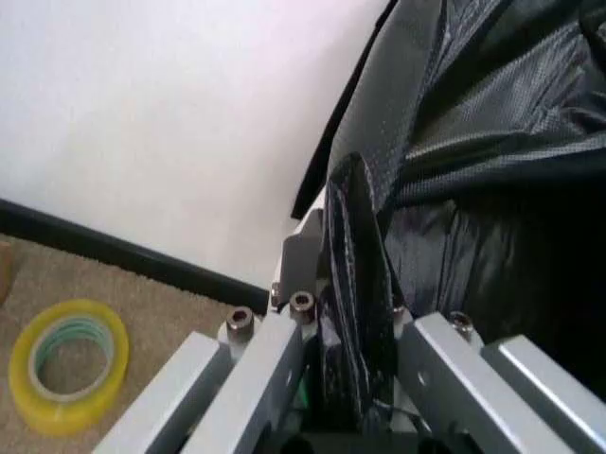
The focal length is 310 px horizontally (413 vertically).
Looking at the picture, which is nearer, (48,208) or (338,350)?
(338,350)

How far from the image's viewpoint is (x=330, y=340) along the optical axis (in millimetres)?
89

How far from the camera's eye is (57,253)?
1.508 ft

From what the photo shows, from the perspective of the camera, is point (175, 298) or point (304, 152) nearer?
point (304, 152)

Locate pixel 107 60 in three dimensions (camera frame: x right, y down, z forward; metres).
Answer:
(-0.207, -0.136, 0.328)

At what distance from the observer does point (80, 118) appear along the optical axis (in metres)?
0.360

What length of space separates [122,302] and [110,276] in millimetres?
39

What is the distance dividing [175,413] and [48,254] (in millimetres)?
520

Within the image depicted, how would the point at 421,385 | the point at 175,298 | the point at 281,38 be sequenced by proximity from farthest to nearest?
the point at 175,298 > the point at 281,38 > the point at 421,385

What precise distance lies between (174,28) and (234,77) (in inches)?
2.71

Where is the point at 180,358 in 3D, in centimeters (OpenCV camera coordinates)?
(-3.0, 2.4, 7.6)

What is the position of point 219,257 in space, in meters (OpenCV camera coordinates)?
(-0.133, 0.036, 0.507)

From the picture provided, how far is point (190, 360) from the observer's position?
0.075 m

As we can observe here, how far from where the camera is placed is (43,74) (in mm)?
330

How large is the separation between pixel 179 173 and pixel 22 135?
0.179 meters

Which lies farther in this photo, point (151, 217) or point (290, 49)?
point (151, 217)

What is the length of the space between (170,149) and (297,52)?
0.607 ft

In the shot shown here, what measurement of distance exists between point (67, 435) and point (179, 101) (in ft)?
1.081

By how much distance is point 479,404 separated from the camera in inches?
2.48

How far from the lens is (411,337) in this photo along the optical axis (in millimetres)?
84

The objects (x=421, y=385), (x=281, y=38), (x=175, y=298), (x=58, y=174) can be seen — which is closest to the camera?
(x=421, y=385)

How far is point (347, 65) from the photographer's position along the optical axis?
1.151ft

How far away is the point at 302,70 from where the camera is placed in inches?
13.78
